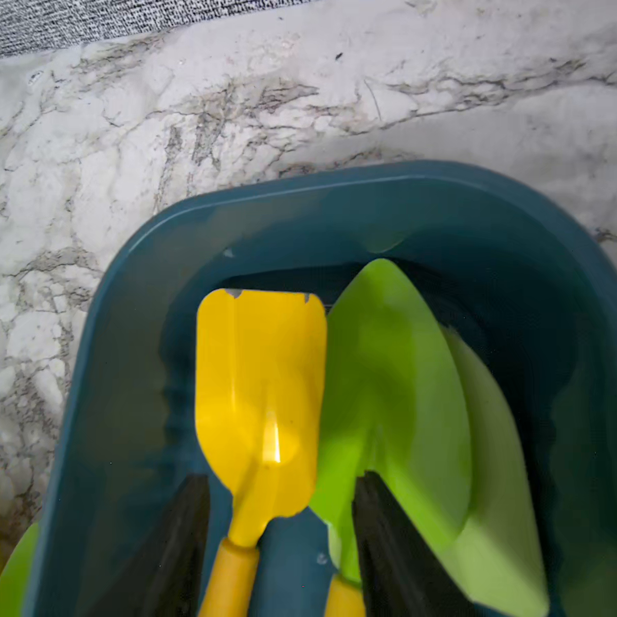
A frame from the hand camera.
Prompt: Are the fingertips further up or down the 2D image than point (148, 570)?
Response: Up

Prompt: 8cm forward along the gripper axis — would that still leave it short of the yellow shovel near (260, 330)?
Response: No

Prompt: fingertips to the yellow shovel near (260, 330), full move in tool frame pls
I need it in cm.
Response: Left by 0.7cm; up by 2.9cm; forward by 3.4cm

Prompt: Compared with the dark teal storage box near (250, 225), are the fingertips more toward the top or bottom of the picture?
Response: Bottom

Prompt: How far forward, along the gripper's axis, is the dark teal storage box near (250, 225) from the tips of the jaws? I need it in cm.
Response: About 6.8cm

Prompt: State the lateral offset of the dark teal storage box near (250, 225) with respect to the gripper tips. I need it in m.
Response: Left by 0.013m

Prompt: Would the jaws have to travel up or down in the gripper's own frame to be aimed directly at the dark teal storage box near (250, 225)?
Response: Up

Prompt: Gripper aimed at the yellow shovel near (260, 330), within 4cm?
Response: Yes

